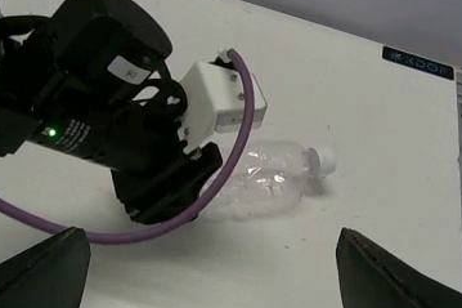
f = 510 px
How close are the fingertips to the bottle at pixel [274, 173], distance-wise?

The fingertips are 42.7 cm from the bottle at pixel [274, 173].

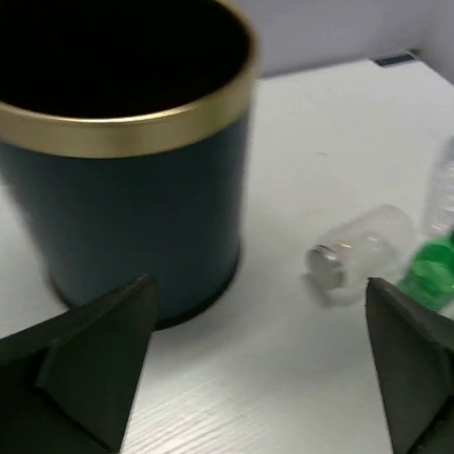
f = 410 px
How close are the fingertips to the silver cap at pixel [322, 262], distance-wise?

The fingertips are 32.2 cm from the silver cap at pixel [322, 262].

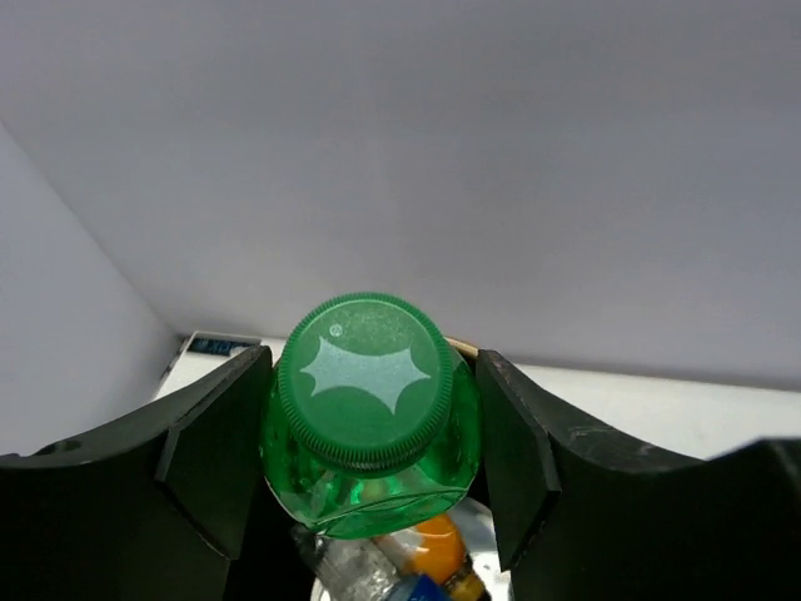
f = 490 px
How close are the fingertips to the bottle at pixel [371, 447], distance-wise?

The fingertips are 4.2 cm from the bottle at pixel [371, 447].

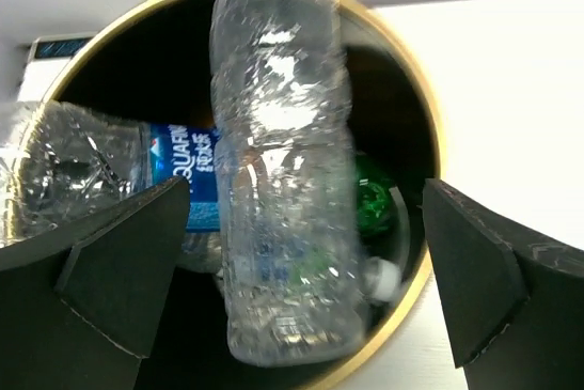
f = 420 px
How close are the fingertips to the bottle at pixel [280, 89], distance-wise?

The fingertips are 5.3 cm from the bottle at pixel [280, 89].

